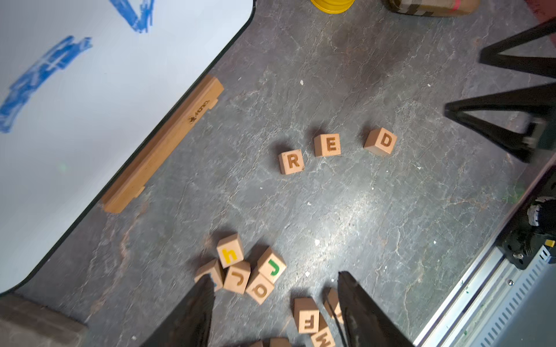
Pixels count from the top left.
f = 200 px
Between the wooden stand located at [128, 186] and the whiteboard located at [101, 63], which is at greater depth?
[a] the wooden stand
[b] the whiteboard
[a]
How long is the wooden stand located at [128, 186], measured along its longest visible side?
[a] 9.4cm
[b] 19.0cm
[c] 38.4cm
[b]
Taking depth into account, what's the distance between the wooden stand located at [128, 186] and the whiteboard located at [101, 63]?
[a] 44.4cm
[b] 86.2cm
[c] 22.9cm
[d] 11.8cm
[d]
